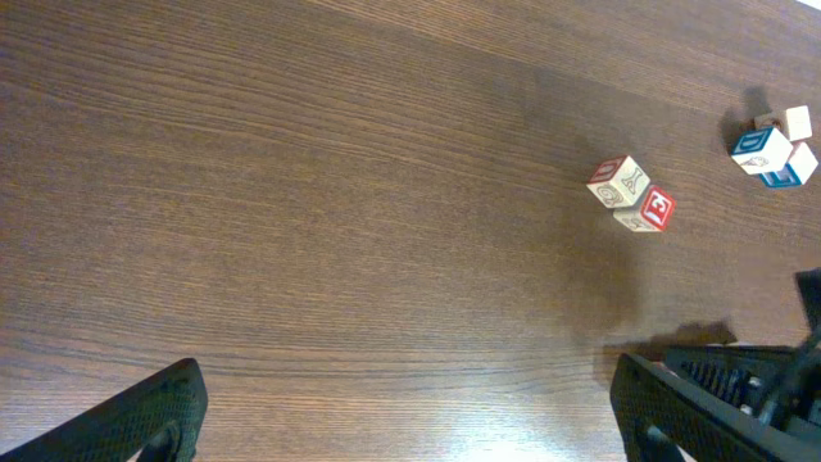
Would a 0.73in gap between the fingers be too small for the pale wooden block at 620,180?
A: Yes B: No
A: Yes
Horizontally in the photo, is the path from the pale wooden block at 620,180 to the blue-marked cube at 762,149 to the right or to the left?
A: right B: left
A: right
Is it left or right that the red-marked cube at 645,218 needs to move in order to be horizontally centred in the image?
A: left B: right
A: left
